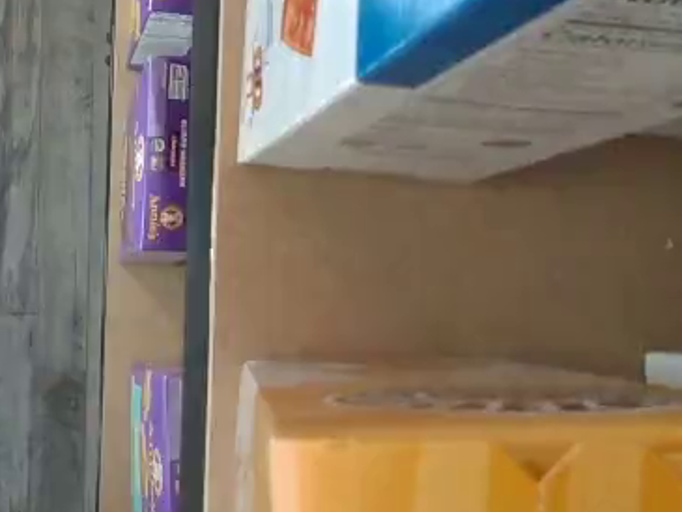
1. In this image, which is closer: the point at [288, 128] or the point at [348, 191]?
the point at [288, 128]
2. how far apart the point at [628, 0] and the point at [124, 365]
857 millimeters
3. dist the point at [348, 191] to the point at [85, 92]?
745 millimeters
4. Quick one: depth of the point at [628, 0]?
150 millimeters
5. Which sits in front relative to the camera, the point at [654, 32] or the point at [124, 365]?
the point at [654, 32]
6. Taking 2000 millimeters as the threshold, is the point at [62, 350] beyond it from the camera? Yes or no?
no
